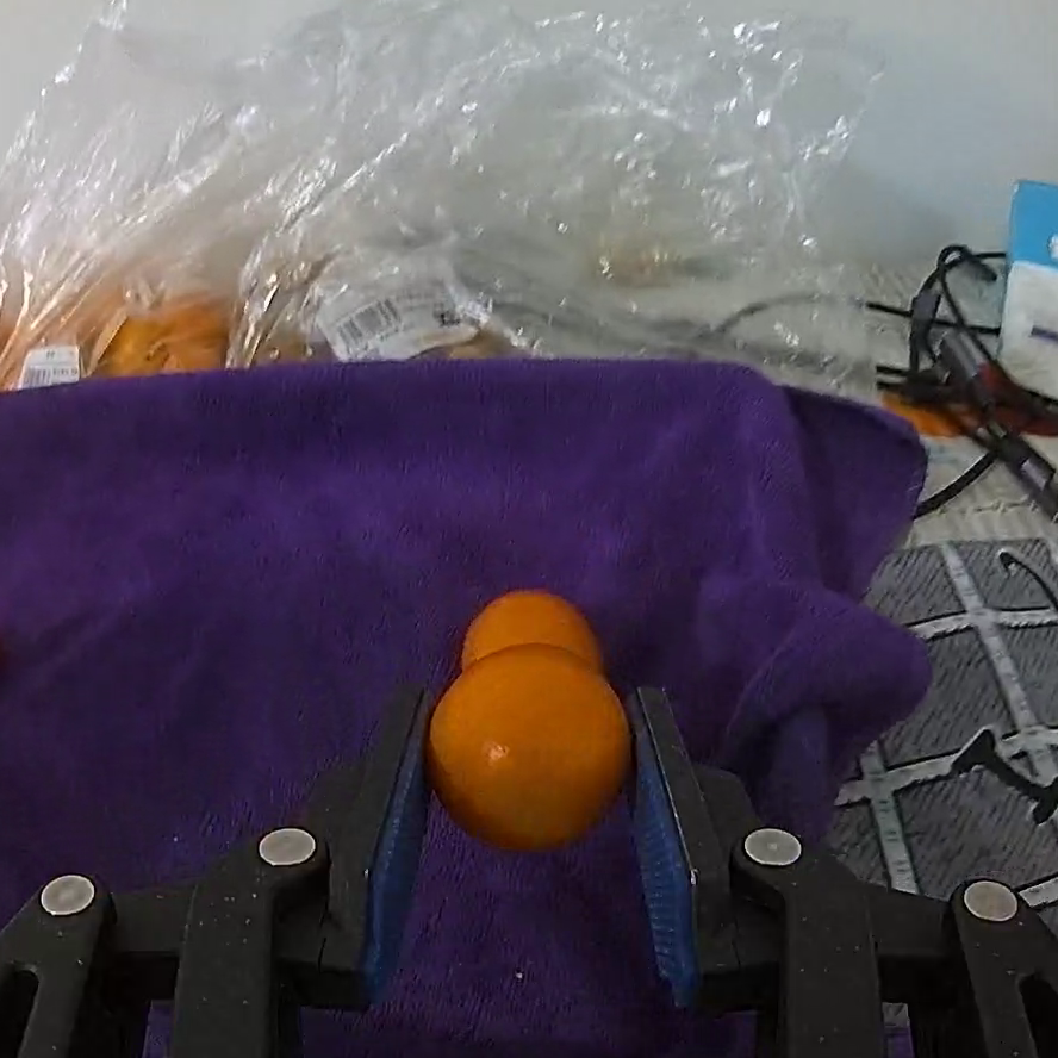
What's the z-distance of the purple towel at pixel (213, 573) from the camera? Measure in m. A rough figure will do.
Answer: 0.22 metres
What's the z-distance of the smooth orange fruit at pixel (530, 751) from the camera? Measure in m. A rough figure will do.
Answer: 0.10 metres
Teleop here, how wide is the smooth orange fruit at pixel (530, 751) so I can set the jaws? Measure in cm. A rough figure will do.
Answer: 3 centimetres
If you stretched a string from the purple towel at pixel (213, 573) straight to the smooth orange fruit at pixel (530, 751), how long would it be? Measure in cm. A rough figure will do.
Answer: 16 centimetres
